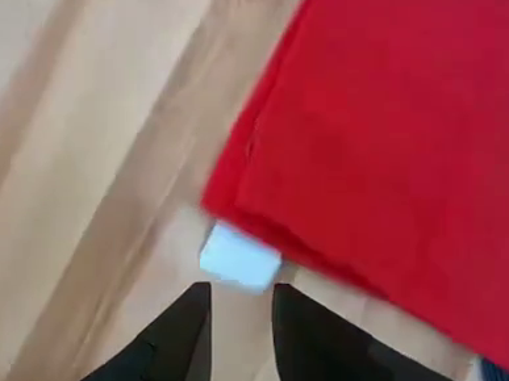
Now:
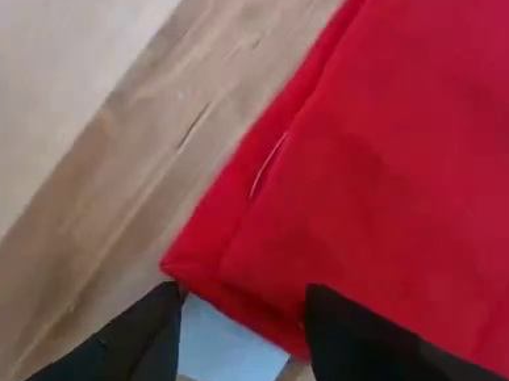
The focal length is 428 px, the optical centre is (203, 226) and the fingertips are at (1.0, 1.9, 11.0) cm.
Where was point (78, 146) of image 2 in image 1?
[138, 141]
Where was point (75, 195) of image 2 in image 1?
[141, 168]
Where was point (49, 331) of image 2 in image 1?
[134, 254]
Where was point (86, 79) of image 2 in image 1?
[138, 95]
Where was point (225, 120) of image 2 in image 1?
[223, 112]
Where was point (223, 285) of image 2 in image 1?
[238, 214]
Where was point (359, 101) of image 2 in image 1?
[307, 90]
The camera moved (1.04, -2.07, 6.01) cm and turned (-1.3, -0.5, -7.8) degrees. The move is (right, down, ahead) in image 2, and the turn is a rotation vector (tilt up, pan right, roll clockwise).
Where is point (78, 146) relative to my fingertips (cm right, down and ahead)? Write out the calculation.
Same point in image 1: (138, 141)
Lens distortion: small
Without the rotation = (138, 141) rotated by (1.3, 0.5, 7.8) degrees = (154, 123)
Parallax in x = 154 - 78 = 76 px
Pixels from centre = 154 - 203 = -49 px
Depth = (focal length · move right - pixels from centre · move ahead) / parallax = (428 · 1.04 - (-49) · 6.01) / 76 = (445.12 - (-294.49)) / 76 = 739.61 / 76 = 9.7 cm
Right of the camera = (x - centre x) · depth / focal length = (78 - 203) · 9.7 / 428 = -2.8 cm
Down from the camera = (y - centre y) · depth / focal length = (146 - 226) · 9.7 / 428 = -1.8 cm
From the fingertips = (right, down, depth) - fingertips = (-2.8, -1.8, 9.7) - (1.0, 1.9, 11.0) = (-3.8, -3.7, -1.3) cm
Is that point where the fingertips would close? no
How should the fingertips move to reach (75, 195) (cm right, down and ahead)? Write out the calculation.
Same point in image 1: (141, 168)
Lens distortion: small
Without the rotation = (141, 168) rotated by (1.3, 0.5, 7.8) degrees = (154, 151)
Parallax in x = 154 - 75 = 79 px
Pixels from centre = 154 - 203 = -49 px
Depth = (focal length · move right - pixels from centre · move ahead) / parallax = (428 · 1.04 - (-49) · 6.01) / 79 = (445.12 - (-294.49)) / 79 = 739.61 / 79 = 9.4 cm
Right of the camera = (x - centre x) · depth / focal length = (75 - 203) · 9.4 / 428 = -2.8 cm
Down from the camera = (y - centre y) · depth / focal length = (195 - 226) · 9.4 / 428 = -0.7 cm
From the fingertips = (right, down, depth) - fingertips = (-2.8, -0.7, 9.4) - (1.0, 1.9, 11.0) = (-3.8, -2.6, -1.6) cm
Is that point where the fingertips would close? no
